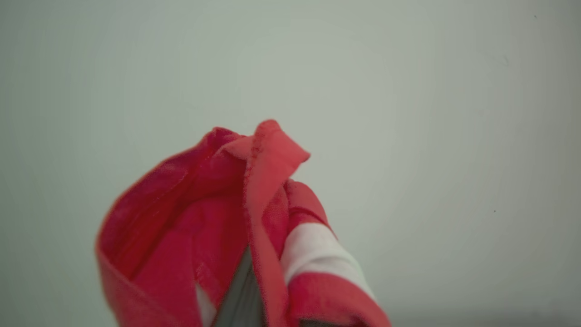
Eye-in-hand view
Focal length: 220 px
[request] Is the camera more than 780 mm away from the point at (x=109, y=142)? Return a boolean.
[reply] false
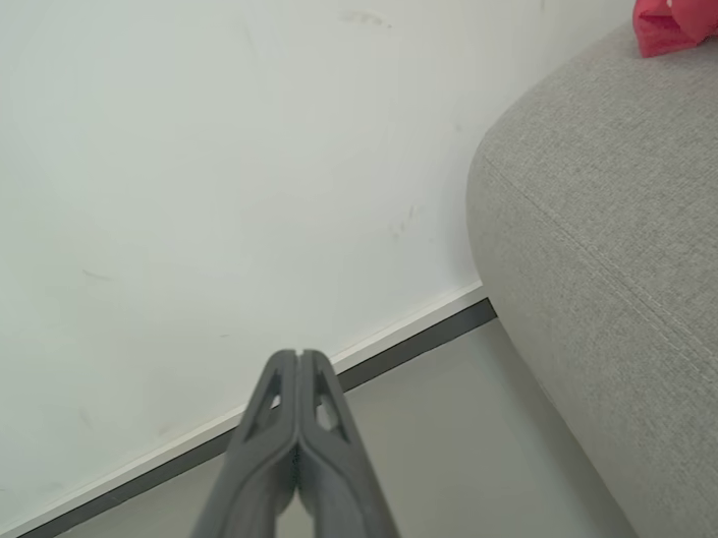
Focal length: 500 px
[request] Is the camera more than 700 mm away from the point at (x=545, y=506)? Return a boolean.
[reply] false
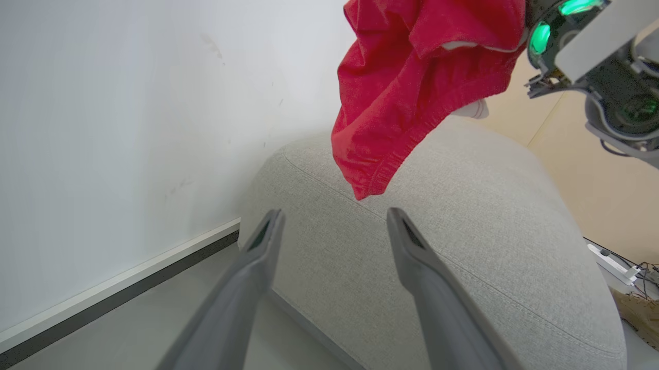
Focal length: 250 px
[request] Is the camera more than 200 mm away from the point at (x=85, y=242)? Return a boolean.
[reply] true
